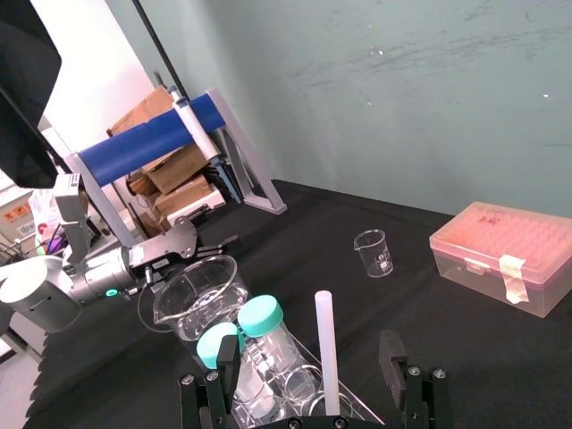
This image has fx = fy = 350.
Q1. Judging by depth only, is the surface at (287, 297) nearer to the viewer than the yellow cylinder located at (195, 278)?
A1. The camera can't see the yellow cylinder from here.

Q2. From this vantage point, how far off is the surface at (99, 194) in millimetres?
A2. Its depth is about 582 millimetres.

